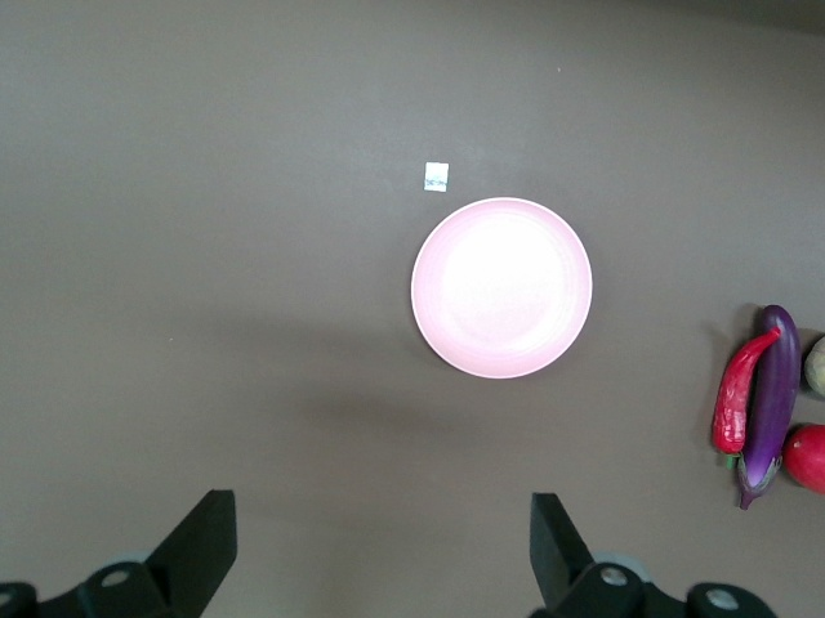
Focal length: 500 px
<question>Quick check: is the pink plate @ (503, 282) narrow enough for fingers that open to 30 centimetres?
A: No
B: Yes</question>
<answer>B</answer>
<question>Toward which side of the frame must the pink plate @ (503, 282) be moved to get to the red fruit @ (803, 453)? Select left or right.
A: right
B: left</question>
<answer>A</answer>
<question>To land on the pink plate @ (503, 282), should the red fruit @ (803, 453) move up or down on screen?
A: down
B: up</question>
<answer>B</answer>
<question>To place the eggplant @ (780, 363) at the pink plate @ (503, 282), which direction across the image would it travel, left or right?
A: right
B: left</question>
<answer>B</answer>
